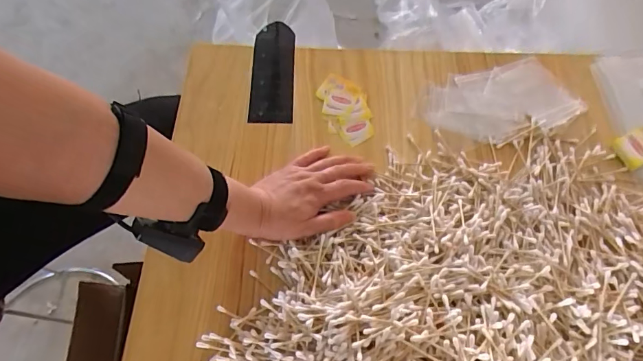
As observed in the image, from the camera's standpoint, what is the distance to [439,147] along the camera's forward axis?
0.553 metres

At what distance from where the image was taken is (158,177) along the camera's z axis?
0.367 metres

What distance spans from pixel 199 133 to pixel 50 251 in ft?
0.810

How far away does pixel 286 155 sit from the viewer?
0.579 metres

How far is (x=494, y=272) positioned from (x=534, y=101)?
270 millimetres

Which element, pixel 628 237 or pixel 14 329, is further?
pixel 14 329

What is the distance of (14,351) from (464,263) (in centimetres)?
96.5

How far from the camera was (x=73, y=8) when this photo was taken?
1325 millimetres

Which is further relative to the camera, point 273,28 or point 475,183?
point 273,28

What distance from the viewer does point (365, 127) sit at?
1.864 ft

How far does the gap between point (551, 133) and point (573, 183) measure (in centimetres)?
7.5

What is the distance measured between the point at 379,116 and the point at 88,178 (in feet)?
1.248

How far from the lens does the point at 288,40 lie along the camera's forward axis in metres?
0.633

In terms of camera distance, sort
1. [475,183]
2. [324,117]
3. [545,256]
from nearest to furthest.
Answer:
[545,256] → [475,183] → [324,117]

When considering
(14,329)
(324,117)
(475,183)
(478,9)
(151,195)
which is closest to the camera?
(151,195)

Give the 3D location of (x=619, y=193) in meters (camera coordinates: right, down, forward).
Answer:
(0.361, 0.016, 0.518)

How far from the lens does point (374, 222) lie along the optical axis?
19.46 inches

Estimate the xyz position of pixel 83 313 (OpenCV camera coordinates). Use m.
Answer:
(-0.341, 0.192, 0.613)

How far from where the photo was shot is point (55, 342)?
937mm

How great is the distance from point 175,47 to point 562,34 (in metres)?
1.077

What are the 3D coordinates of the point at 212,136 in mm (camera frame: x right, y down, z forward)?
(-153, -62, 602)

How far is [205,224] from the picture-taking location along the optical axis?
42.4 centimetres
